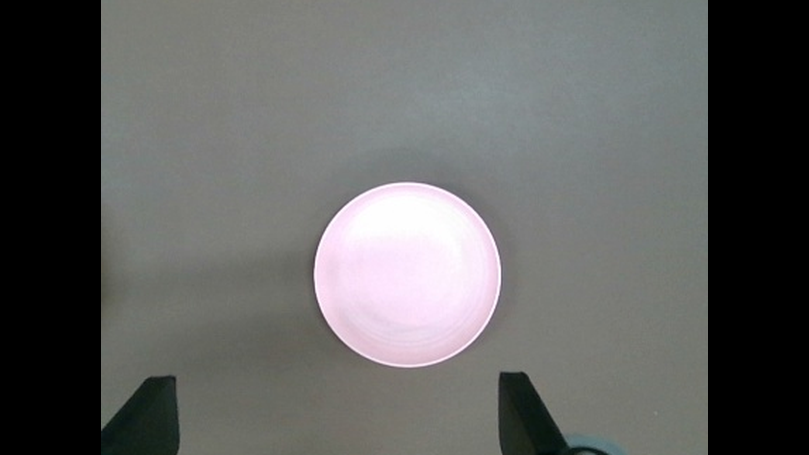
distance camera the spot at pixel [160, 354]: About 615mm.
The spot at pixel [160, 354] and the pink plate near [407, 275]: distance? About 295mm.
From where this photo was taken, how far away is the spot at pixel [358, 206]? About 579mm.
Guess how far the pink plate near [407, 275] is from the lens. About 599mm.
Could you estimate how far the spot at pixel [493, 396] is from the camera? About 623mm.
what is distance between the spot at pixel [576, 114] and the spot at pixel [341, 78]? About 256mm.
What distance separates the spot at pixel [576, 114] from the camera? About 587mm.
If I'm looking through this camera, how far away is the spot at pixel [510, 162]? About 592mm.
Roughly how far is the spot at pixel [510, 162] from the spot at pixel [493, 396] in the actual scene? About 259mm.
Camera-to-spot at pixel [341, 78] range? About 579mm.
